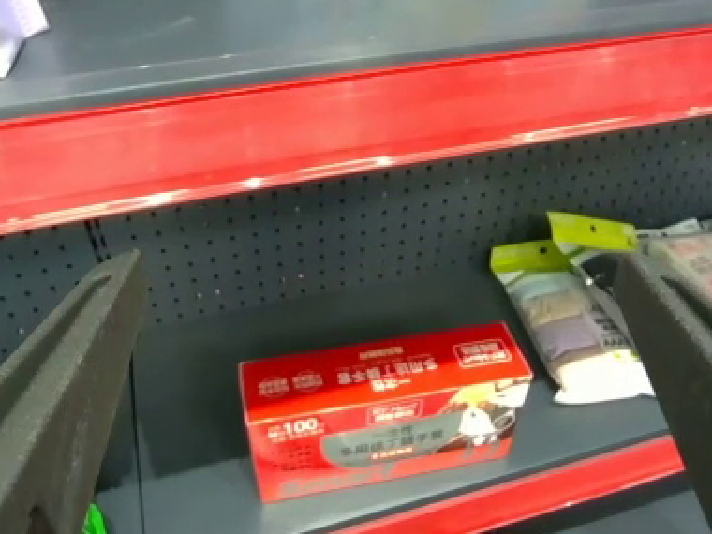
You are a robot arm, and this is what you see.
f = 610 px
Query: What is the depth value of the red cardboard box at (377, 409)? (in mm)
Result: 487 mm
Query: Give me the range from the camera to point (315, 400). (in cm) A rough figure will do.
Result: 48 cm
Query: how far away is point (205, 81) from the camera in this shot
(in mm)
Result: 236 mm
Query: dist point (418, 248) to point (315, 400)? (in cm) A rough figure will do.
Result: 33 cm
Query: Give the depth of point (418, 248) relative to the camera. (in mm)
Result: 766 mm
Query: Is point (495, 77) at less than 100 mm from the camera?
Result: no
